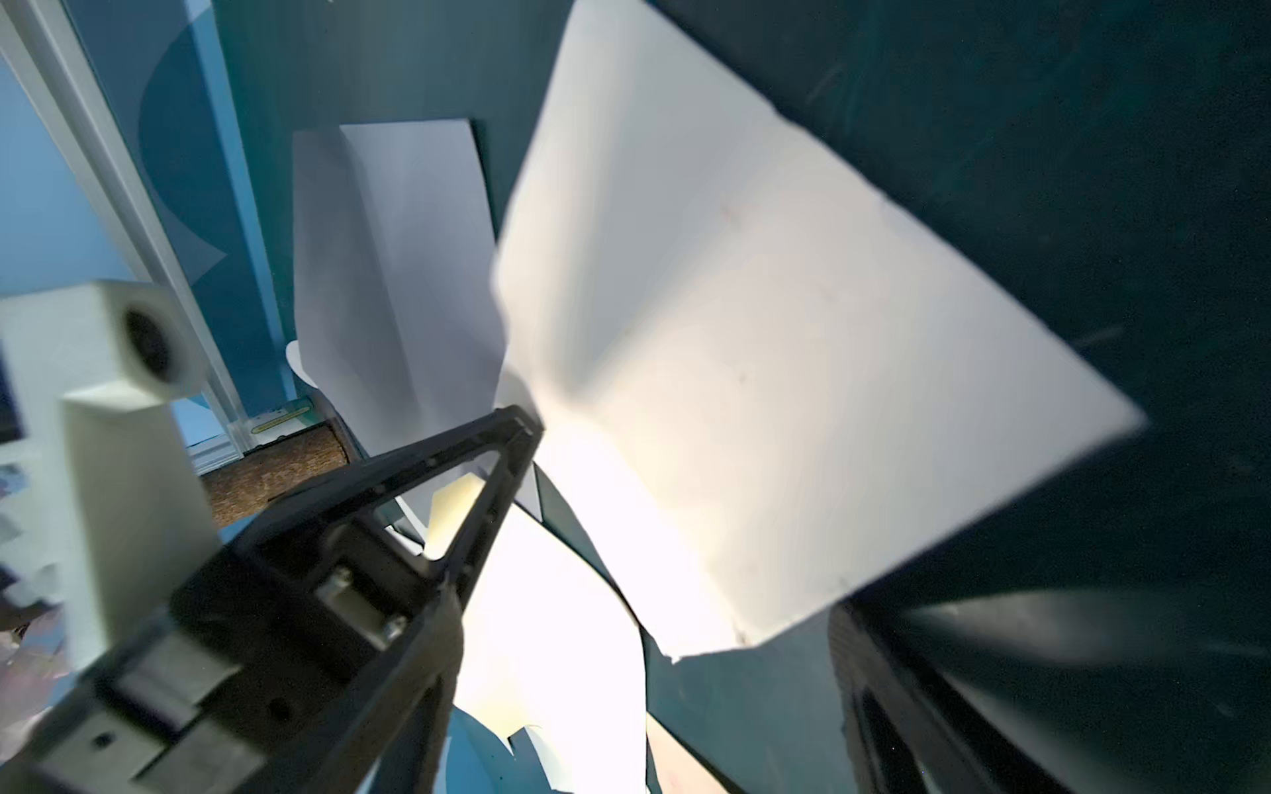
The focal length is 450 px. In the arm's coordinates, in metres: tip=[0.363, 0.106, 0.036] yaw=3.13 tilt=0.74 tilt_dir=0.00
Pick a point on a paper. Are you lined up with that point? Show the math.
Paper: pixel (801, 395)
Where the gripper would land if lowered straight down: (716, 541)
Offset right in the picture ≈ 0.014 m
Offset up in the picture ≈ 0.046 m
Picture right, in the arm's axes = (cos(yaw), sin(yaw)) = (cos(3.13), sin(3.13)) = (-1.000, 0.012)
Picture up, in the arm's axes = (-sin(yaw), cos(yaw)) = (-0.012, -1.000)
Move = offset right · picture right + offset up · picture up = 0.014 · (-1.000, 0.012) + 0.046 · (-0.012, -1.000) = (-0.015, -0.046) m
Goal = tip + move = (0.363, 0.106) + (-0.015, -0.046) = (0.348, 0.060) m
Length of the move = √((-0.015)² + (-0.046)²) = 0.048 m
Lined up (within 0.02 m)? 0.048 ≥ 0.02, so no
